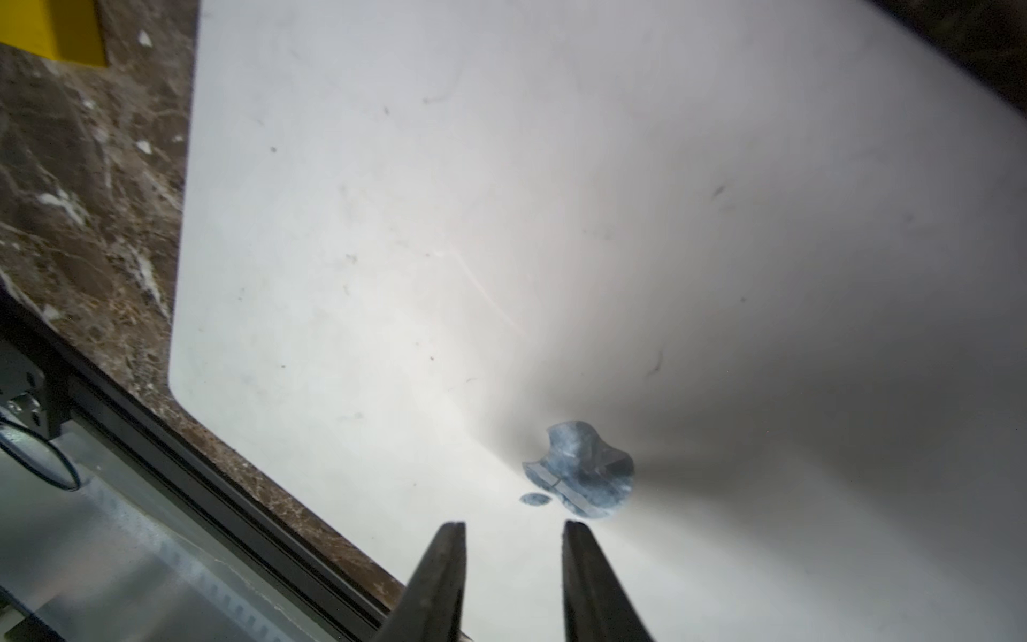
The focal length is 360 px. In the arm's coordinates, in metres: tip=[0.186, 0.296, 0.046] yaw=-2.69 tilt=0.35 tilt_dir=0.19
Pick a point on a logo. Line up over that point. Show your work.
Logo: pixel (584, 466)
Going straight down, the gripper lands at: (535, 471)
Error right in the picture ≈ 0.016 m
Error up in the picture ≈ 0.008 m
Picture right, in the arm's axes = (cos(yaw), sin(yaw)) = (cos(-2.69), sin(-2.69)) = (-0.900, -0.436)
Picture up, in the arm's axes = (-sin(yaw), cos(yaw)) = (0.436, -0.900)
Move = error right * picture right + error up * picture up = 0.016 * (-0.900, -0.436) + 0.008 * (0.436, -0.900) = (-0.011, -0.014) m
Goal = tip + move = (0.186, 0.296) + (-0.011, -0.014) = (0.175, 0.282) m
Distance to move = sqrt((-0.011)^2 + (-0.014)^2) = 0.018 m
Lined up before moving (within 0.02 m)? 0.018 < 0.02, so yes
